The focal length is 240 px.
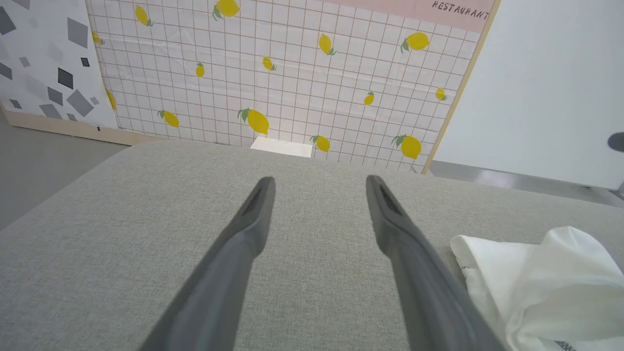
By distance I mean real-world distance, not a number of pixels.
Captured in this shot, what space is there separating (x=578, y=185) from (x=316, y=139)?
4.641 feet

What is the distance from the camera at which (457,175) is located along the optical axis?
118.5 centimetres

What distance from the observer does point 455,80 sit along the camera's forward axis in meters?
0.800

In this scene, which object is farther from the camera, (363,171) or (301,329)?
(363,171)

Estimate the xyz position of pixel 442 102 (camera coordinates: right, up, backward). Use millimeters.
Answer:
(464, 226, -838)

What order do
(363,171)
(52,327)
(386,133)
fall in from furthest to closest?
(386,133) > (363,171) > (52,327)

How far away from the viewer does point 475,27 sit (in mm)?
719

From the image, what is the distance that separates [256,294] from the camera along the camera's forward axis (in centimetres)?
20.1

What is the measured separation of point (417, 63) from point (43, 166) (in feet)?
4.611

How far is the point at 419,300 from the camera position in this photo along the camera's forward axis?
66mm

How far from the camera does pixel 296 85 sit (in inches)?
33.27

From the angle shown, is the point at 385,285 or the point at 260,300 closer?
the point at 260,300

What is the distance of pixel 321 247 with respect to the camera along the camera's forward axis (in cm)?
25.1

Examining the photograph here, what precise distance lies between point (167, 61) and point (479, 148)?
1353mm

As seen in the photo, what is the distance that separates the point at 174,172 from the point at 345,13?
0.681 m

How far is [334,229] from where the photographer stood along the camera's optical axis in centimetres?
27.6

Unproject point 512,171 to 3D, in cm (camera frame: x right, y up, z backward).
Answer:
(100.0, -2.7, -116.1)

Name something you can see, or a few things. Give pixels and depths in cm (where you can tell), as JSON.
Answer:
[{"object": "garment", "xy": [550, 282]}, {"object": "lemon-patterned wall panel", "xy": [292, 72], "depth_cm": 82.5}]
